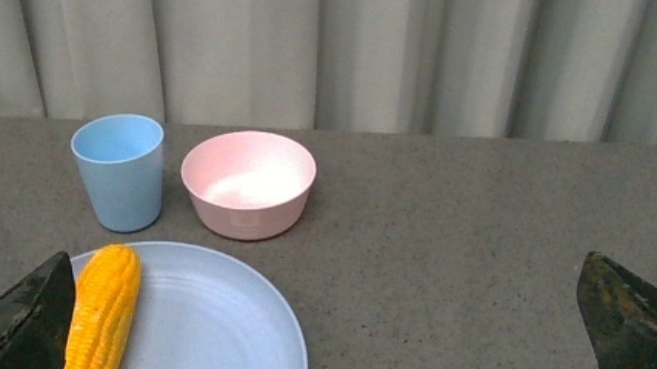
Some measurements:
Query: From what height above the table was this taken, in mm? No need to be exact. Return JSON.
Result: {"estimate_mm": 350}
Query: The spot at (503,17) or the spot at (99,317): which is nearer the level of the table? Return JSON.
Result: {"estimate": "spot at (99,317)"}
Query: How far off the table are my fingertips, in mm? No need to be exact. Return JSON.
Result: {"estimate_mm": 280}
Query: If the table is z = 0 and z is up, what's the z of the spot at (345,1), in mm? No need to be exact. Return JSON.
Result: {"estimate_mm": 141}
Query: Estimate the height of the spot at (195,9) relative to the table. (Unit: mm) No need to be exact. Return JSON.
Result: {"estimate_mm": 134}
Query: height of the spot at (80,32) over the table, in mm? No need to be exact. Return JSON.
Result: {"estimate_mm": 115}
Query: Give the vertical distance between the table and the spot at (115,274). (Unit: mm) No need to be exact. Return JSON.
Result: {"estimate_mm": 47}
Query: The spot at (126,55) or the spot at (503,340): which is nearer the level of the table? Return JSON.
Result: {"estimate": "spot at (503,340)"}
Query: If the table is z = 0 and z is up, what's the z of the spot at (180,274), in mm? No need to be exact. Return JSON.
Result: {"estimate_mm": 16}
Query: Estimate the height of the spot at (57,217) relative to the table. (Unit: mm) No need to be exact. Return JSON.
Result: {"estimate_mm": 0}
